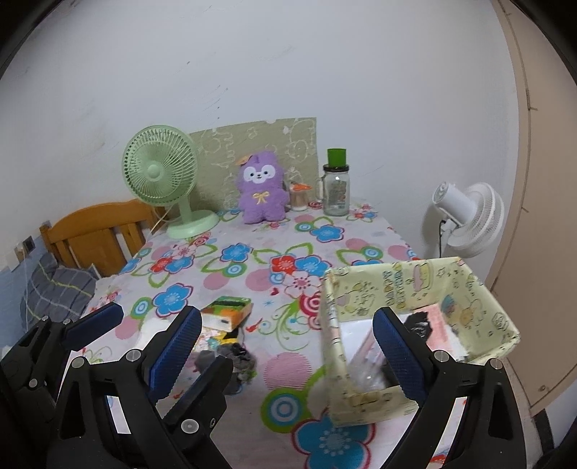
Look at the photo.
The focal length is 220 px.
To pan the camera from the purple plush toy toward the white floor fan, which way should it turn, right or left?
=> right
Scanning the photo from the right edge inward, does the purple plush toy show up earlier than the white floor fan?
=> no
